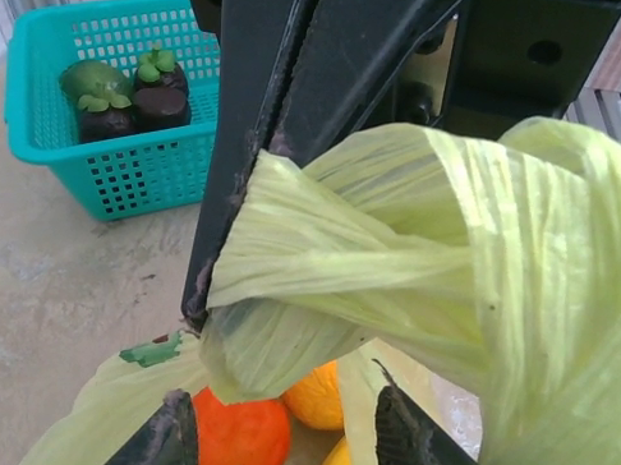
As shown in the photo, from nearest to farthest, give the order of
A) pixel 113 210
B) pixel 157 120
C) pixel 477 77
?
1. pixel 477 77
2. pixel 113 210
3. pixel 157 120

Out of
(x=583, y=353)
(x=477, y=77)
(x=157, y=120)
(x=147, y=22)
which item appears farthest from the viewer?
(x=147, y=22)

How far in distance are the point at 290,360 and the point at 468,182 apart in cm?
4.2

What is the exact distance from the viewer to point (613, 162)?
0.07 metres

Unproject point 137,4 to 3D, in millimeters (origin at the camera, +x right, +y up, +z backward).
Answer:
(-186, 244, -523)

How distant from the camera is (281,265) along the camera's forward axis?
0.261 feet

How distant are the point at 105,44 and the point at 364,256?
0.55m

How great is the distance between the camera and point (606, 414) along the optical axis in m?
0.07

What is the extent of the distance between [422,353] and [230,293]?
3.2 cm

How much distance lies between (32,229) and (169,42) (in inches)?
10.49

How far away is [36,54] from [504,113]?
491 millimetres

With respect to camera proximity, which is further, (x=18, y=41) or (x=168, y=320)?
(x=18, y=41)

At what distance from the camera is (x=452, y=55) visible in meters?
0.10

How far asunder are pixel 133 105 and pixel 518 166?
1.544 feet

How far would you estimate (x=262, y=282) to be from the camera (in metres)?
0.08

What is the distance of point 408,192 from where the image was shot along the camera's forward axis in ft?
0.26

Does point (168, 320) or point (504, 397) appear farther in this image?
point (168, 320)

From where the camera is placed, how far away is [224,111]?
0.09 m

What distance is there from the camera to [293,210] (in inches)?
3.16

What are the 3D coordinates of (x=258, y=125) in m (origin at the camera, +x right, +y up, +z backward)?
(-0.009, 0.018, -0.084)

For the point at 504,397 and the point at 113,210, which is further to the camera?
the point at 113,210

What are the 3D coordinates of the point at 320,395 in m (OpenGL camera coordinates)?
(0.006, -0.101, -0.307)

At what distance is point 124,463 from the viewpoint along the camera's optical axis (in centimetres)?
6.3
